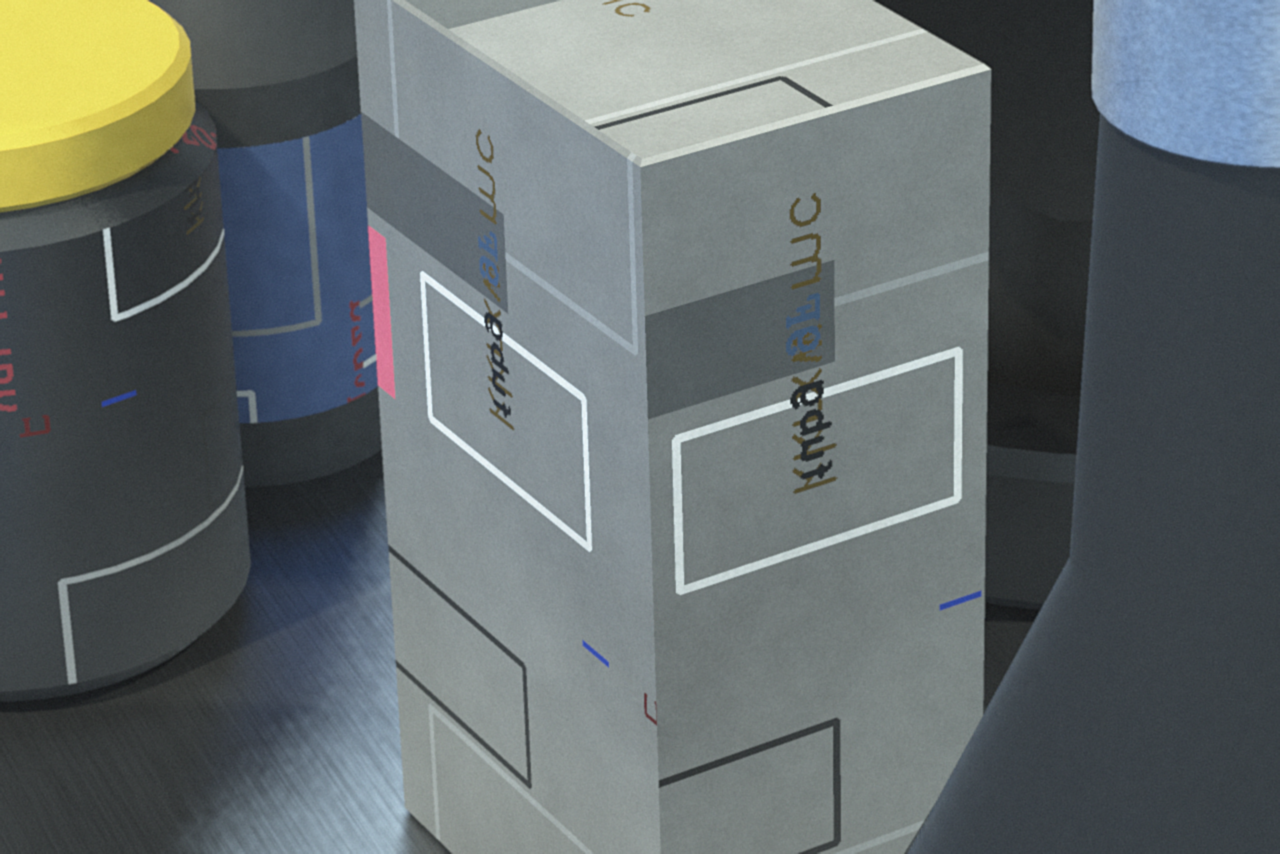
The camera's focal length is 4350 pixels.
The distance between the camera and the spot at pixel column 527, row 742 comes out to 73 centimeters.
Between the spot at pixel column 974, row 117 and the spot at pixel column 162, row 633, the one more in the foreground is the spot at pixel column 974, row 117.
As the crow flies, the spot at pixel column 974, row 117 to the spot at pixel column 995, row 190 is 14 centimeters.
The spot at pixel column 995, row 190 lies at roughly 81 centimeters from the camera.
From where the picture was taken, the spot at pixel column 150, row 354 is about 80 centimeters away.
The spot at pixel column 572, row 83 appears at a camera distance of 67 centimeters.
The segment joining the spot at pixel column 380, row 73 and the spot at pixel column 150, row 354 has a length of 11 centimeters.
